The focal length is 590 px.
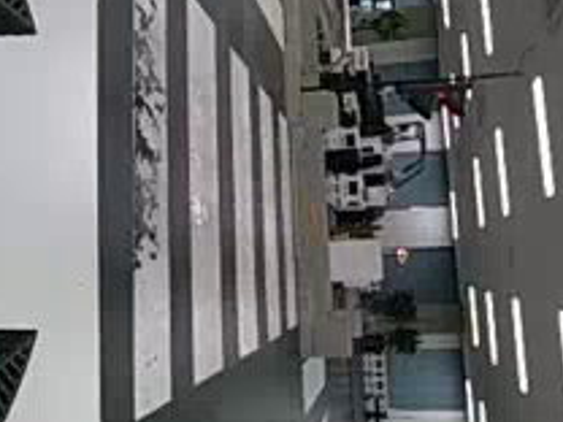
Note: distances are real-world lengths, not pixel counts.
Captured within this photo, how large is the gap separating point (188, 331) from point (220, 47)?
1.979 meters

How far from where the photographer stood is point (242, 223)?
4335 mm

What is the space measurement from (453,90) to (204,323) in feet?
13.942

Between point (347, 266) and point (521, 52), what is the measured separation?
376.1cm

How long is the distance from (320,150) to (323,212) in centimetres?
84.1

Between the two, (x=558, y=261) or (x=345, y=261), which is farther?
(x=345, y=261)

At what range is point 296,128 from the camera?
6908 mm

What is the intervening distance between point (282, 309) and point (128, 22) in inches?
143.78

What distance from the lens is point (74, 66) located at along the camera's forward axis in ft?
1.988

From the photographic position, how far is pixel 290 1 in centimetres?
675.2

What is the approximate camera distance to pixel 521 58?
696.4 cm

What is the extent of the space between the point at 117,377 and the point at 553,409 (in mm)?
5850

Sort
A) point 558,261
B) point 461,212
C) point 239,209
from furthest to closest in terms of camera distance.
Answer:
point 461,212
point 558,261
point 239,209

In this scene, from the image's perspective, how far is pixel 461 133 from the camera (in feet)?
39.361

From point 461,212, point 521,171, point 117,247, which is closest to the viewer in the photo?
point 117,247

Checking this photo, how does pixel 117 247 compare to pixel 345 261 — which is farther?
pixel 345 261

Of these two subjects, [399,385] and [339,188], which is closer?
[339,188]

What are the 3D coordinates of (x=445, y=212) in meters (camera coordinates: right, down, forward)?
(4.000, 0.019, 14.792)

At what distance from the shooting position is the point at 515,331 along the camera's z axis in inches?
332.84

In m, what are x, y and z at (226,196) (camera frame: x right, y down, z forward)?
(-0.377, -0.102, 3.934)

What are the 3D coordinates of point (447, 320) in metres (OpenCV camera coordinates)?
(3.968, 2.622, 14.575)

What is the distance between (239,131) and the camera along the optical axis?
4.370 metres

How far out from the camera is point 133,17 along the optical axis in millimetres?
2592
